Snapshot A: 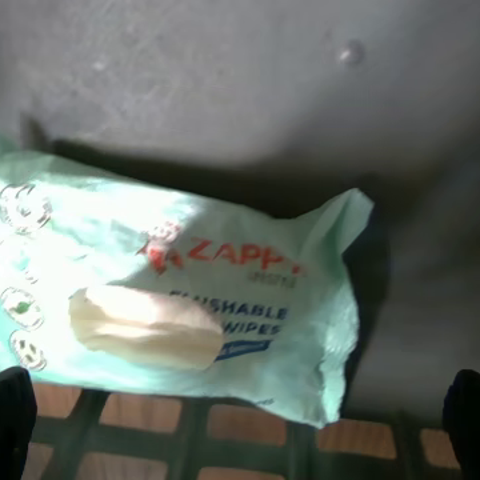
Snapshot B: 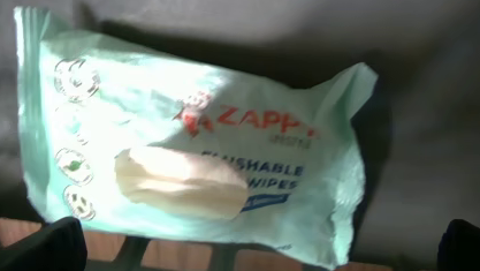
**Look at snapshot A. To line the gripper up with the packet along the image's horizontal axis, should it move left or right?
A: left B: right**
A

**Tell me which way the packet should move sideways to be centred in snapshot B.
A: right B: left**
A

